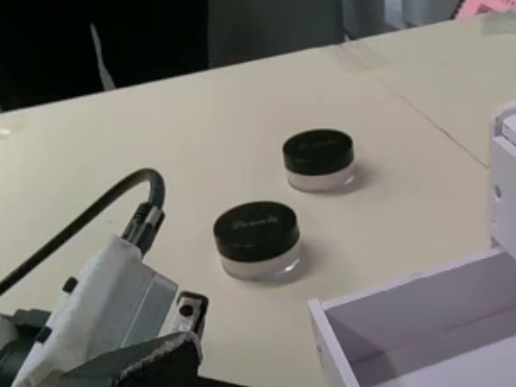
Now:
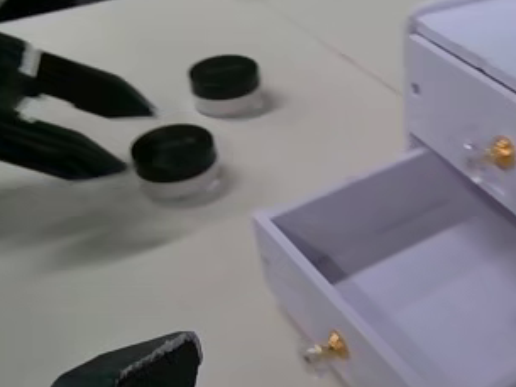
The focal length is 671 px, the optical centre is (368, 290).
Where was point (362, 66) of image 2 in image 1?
[461, 144]
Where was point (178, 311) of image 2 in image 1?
out of view
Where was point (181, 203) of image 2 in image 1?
[258, 282]
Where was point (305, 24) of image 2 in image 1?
[408, 96]
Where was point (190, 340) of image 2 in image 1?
on the gripper
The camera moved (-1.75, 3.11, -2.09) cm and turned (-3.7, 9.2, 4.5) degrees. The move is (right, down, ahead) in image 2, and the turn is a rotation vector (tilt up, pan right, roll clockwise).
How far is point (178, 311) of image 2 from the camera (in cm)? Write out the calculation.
Match in image 1: out of view, so can't triangulate
Depth by eye ≈ 34.4 cm
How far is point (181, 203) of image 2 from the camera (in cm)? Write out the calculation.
Match in image 1: (258, 282)
Lens distortion: small
Without the rotation = (258, 282) rotated by (3.7, -9.2, -4.5) degrees = (141, 251)
Shift in y = 251 − 203 = 48 px
Pixels from centre = 251 − 290 = -39 px
Depth = (focal length × move down − pixels from centre × move ahead) ÷ shift = (671 × 3.11 − (-39) × (-2.09)) ÷ 48 = (2086.81 − 81.51) ÷ 48 = 2005.3 ÷ 48 = 41.8 cm
